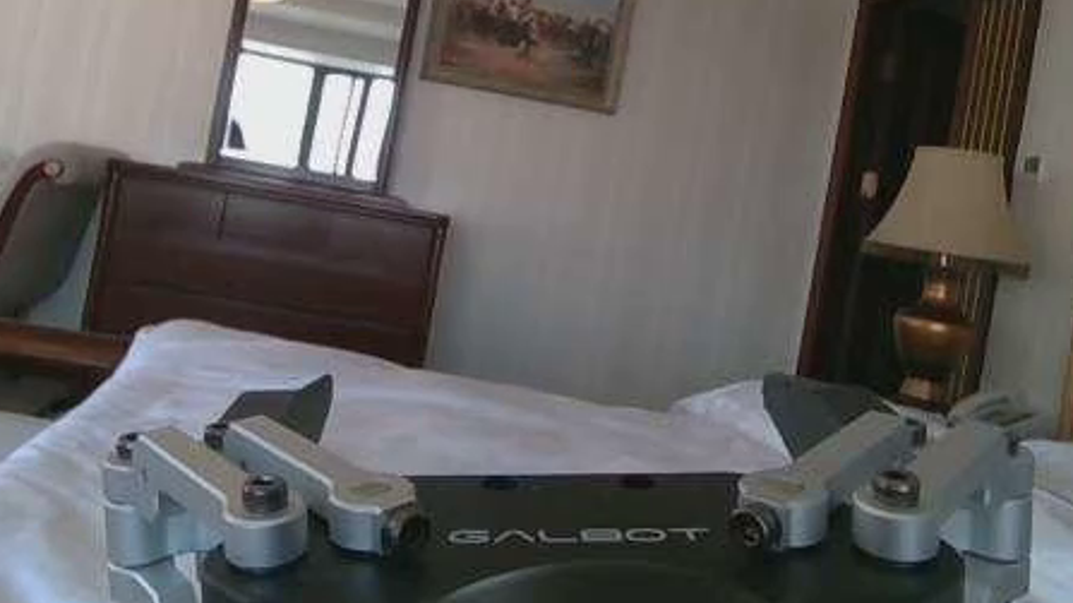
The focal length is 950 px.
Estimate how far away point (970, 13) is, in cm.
305.2
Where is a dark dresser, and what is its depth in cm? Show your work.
Position in the image: (320, 265)
Edges: (99, 243), (435, 279)
Apparent size = sqrt((435 - 99)^2 + (279 - 243)^2) = 338 px
True size ≈ 112.2 cm
Depth = focal length * true size / apparent size = 950 * 112.2 / 338 = 315.4 cm
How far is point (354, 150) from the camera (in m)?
3.656
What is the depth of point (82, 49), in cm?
356.8
